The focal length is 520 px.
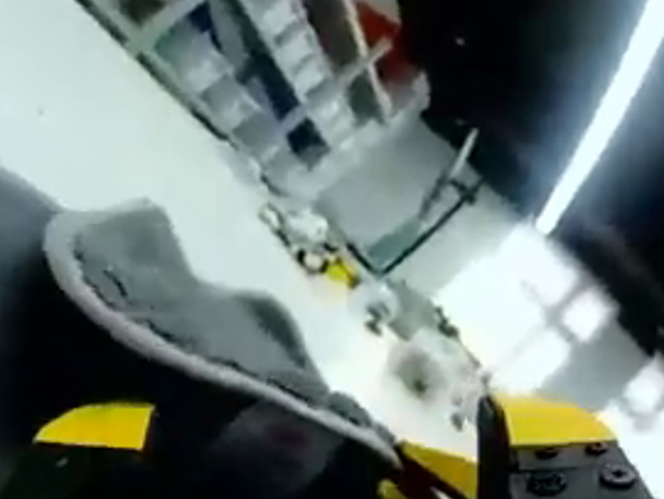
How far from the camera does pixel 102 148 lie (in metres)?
0.391

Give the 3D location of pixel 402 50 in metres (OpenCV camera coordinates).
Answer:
(0.687, -1.900, 4.774)

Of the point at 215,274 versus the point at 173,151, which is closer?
the point at 215,274

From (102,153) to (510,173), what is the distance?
17.766ft

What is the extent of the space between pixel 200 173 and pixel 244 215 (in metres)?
0.122

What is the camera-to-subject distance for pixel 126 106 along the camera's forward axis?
1.921 ft

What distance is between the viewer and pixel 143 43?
7.121ft

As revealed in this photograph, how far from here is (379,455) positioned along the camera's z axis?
135 mm

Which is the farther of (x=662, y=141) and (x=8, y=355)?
(x=662, y=141)

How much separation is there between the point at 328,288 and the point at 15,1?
0.860 meters

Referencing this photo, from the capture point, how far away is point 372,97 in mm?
4163

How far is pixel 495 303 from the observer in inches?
212.45

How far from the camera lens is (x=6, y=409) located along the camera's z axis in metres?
0.125

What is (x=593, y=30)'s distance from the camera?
9.270ft

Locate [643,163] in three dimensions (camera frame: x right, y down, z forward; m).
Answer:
(2.458, -0.596, 3.585)

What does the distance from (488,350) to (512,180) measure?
1820mm

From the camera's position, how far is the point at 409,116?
17.246ft

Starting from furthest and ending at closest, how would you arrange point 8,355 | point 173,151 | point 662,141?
point 662,141 > point 173,151 > point 8,355

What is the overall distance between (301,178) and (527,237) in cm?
262.8

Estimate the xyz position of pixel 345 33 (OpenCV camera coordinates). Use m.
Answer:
(0.097, -1.449, 3.328)

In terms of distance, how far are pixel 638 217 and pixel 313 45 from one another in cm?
322.4

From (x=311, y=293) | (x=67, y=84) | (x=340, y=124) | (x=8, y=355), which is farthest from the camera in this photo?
(x=340, y=124)

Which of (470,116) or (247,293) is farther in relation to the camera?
(470,116)
